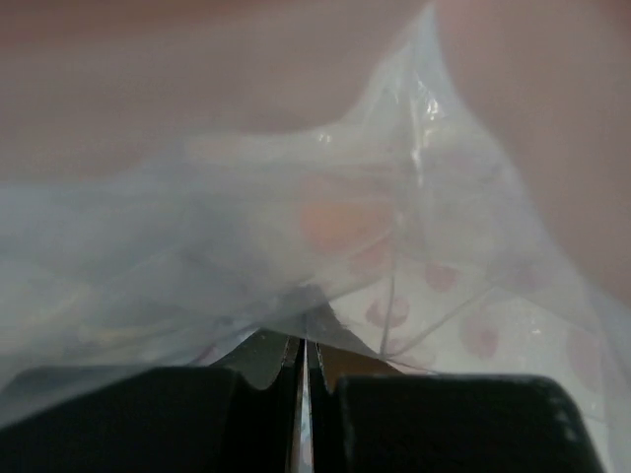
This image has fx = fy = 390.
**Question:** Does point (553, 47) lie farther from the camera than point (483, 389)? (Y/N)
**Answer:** Y

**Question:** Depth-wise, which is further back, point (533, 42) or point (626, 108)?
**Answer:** Point (533, 42) is further away.

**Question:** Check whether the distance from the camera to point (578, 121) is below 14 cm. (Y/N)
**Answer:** N

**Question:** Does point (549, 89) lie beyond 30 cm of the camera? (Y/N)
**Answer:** N

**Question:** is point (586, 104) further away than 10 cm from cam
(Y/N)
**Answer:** Y

